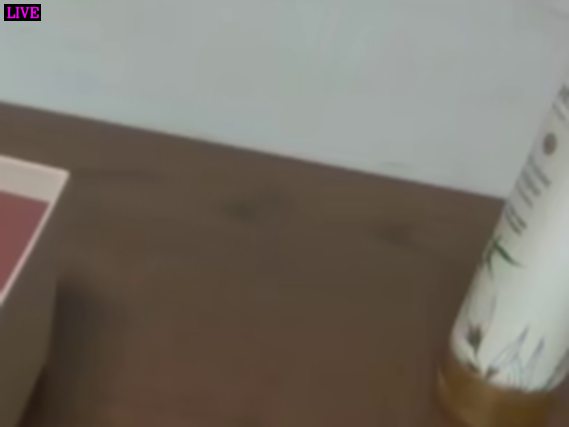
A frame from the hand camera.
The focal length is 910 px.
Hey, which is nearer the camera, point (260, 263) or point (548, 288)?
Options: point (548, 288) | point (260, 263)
point (548, 288)
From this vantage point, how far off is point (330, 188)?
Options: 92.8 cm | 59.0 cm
59.0 cm
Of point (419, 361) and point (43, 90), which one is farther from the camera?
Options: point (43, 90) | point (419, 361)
point (43, 90)
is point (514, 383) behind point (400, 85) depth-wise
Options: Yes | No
No
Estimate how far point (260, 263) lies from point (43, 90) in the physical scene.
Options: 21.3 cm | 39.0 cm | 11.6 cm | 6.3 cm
21.3 cm
